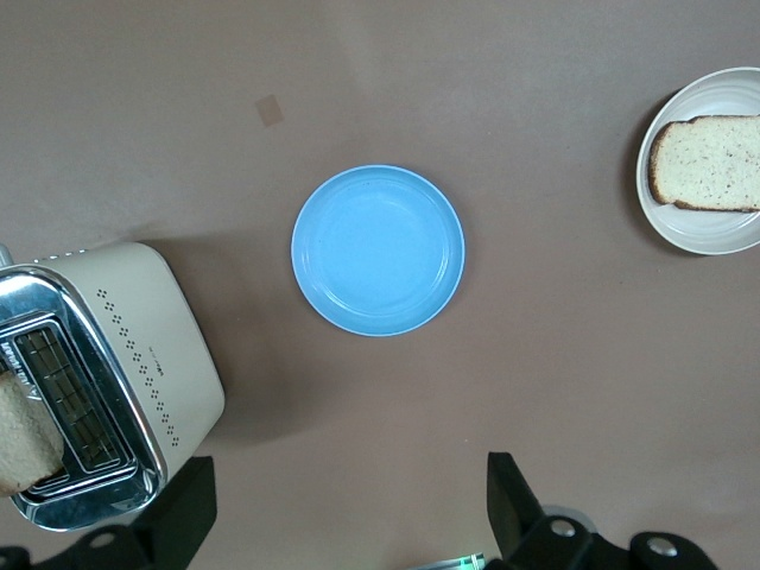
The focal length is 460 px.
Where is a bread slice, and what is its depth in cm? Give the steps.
Position in the image: (705, 157)
Endpoints: (704, 116), (704, 209)
Size in the image = 209 - 116 = 93 px
Real size ~ 10.1 cm
Distance = focal length * real size / size in the image = 460 * 10.1 / 93 = 50.0 cm
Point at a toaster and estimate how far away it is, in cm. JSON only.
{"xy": [101, 341], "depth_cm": 39.4}
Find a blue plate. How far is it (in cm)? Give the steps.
Position in the image: (378, 238)
Endpoints: (291, 250), (463, 250)
Size in the image = 463 - 291 = 172 px
Real size ~ 19.9 cm
Distance = focal length * real size / size in the image = 460 * 19.9 / 172 = 53.2 cm
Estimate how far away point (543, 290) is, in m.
0.560
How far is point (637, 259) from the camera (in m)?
0.550
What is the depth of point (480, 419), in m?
0.600
